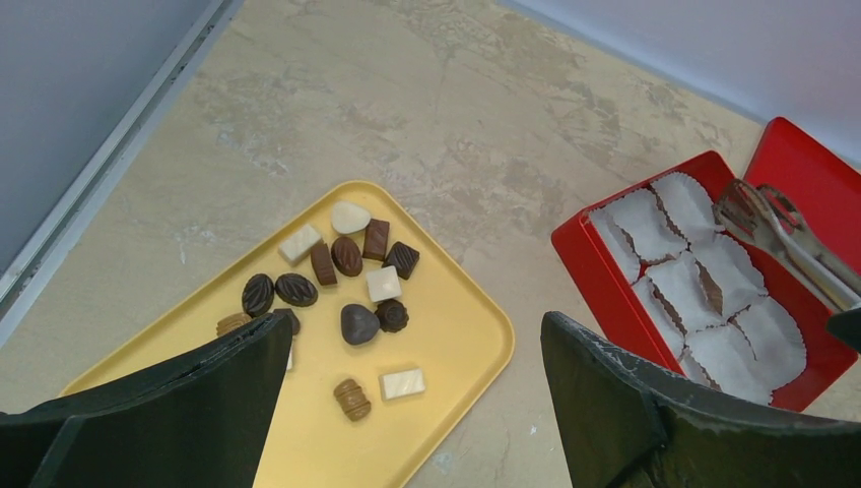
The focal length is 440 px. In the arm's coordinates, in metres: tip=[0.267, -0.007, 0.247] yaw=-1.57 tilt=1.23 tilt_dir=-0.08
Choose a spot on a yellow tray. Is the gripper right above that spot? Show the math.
Yellow tray: at (324, 451)
Where the gripper would land: (360, 383)
Error right in the picture ≈ -0.024 m
Error up in the picture ≈ -0.051 m
Picture right, in the arm's axes = (cos(yaw), sin(yaw)) = (cos(-1.57), sin(-1.57)) = (0.001, -1.000)
Picture up, in the arm's axes = (-sin(yaw), cos(yaw)) = (1.000, 0.001)
Move = error right · picture right + error up · picture up = -0.024 · (0.001, -1.000) + (-0.051) · (1.000, 0.001) = (-0.051, 0.024) m
New position = tip + move = (0.267, -0.007) + (-0.051, 0.024) = (0.216, 0.017) m
Distance to move = √((-0.051)² + 0.024²) = 0.056 m
Lined up (within 0.02 m)? 0.056 ≥ 0.02, so no
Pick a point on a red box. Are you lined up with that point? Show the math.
Red box: at (590, 263)
Where the gripper would land: (360, 383)
Error right in the picture ≈ 0.202 m
Error up in the picture ≈ 0.109 m
Picture right, in the arm's axes = (cos(yaw), sin(yaw)) = (cos(-1.57), sin(-1.57)) = (0.001, -1.000)
Picture up, in the arm's axes = (-sin(yaw), cos(yaw)) = (1.000, 0.001)
Move = error right · picture right + error up · picture up = 0.202 · (0.001, -1.000) + 0.109 · (1.000, 0.001) = (0.109, -0.202) m
New position = tip + move = (0.267, -0.007) + (0.109, -0.202) = (0.376, -0.209) m
Distance to move = √(0.109² + (-0.202)²) = 0.230 m
Lined up (within 0.02 m)? 0.230 ≥ 0.02, so no
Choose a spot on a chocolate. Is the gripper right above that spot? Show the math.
Chocolate: at (294, 287)
Where the gripper would land: (360, 383)
Error right in the picture ≈ -0.059 m
Error up in the picture ≈ 0.073 m
Picture right, in the arm's axes = (cos(yaw), sin(yaw)) = (cos(-1.57), sin(-1.57)) = (0.001, -1.000)
Picture up, in the arm's axes = (-sin(yaw), cos(yaw)) = (1.000, 0.001)
Move = error right · picture right + error up · picture up = -0.059 · (0.001, -1.000) + 0.073 · (1.000, 0.001) = (0.073, 0.059) m
New position = tip + move = (0.267, -0.007) + (0.073, 0.059) = (0.340, 0.052) m
Distance to move = √(0.073² + 0.059²) = 0.094 m
Lined up (within 0.02 m)? 0.094 ≥ 0.02, so no
